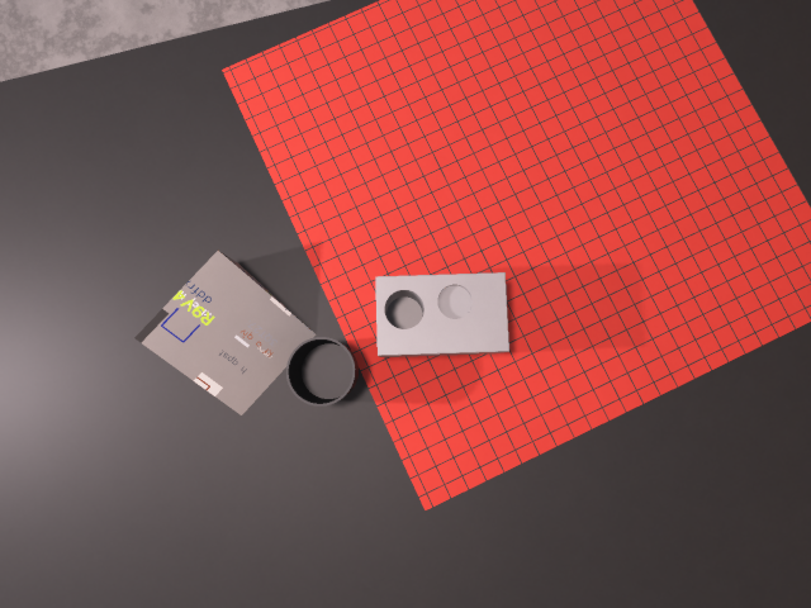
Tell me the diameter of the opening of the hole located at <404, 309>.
0.028 m
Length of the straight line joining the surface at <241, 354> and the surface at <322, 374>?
0.064 m
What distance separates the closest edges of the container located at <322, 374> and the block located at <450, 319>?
0.017 m
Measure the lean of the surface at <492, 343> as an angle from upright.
90°
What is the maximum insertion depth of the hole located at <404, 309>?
0.040 m
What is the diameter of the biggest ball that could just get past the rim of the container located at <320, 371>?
0.045 m
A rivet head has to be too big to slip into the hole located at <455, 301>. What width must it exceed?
0.025 m
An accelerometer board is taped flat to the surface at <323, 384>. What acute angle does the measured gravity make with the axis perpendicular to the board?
0°
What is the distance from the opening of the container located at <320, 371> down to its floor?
0.046 m
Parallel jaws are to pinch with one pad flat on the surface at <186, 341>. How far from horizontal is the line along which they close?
61°
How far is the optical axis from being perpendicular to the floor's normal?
83°
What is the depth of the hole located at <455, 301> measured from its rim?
0.004 m
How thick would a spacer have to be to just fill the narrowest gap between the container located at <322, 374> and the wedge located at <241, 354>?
0.006 m
